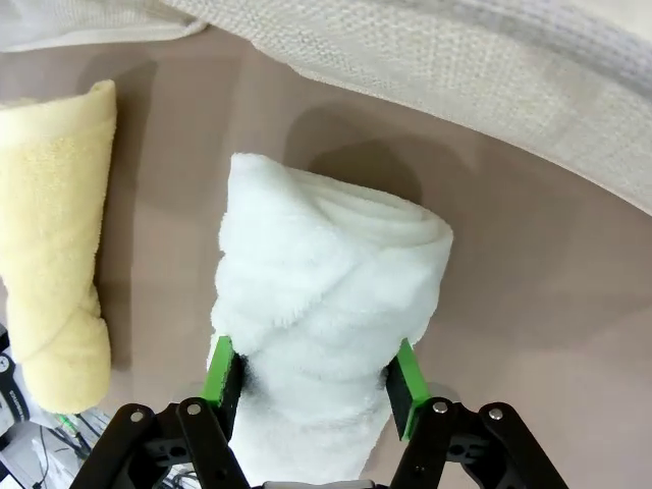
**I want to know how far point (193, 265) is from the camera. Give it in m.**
~0.201 meters

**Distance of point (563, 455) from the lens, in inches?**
~6.8 inches

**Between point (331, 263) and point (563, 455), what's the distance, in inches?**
~8.1 inches

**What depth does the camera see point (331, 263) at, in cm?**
~10.7 centimeters

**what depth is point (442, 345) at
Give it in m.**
~0.173 meters

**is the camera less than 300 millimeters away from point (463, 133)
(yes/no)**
Yes

